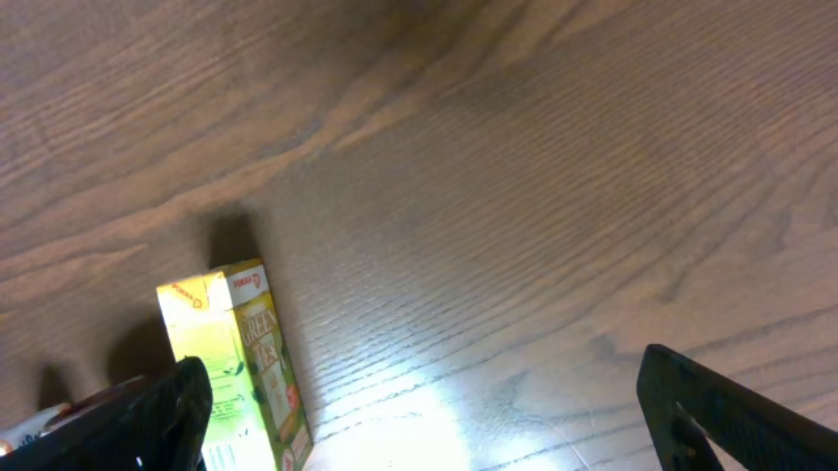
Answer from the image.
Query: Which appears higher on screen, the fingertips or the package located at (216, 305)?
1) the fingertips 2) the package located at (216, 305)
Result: 2
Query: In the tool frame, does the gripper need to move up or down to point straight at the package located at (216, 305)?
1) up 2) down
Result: 2
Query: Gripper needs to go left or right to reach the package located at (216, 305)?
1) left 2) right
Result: 1
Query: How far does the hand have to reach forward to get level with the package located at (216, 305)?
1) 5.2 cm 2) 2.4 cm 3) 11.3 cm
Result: 3
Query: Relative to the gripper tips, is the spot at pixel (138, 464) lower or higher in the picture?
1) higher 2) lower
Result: 2
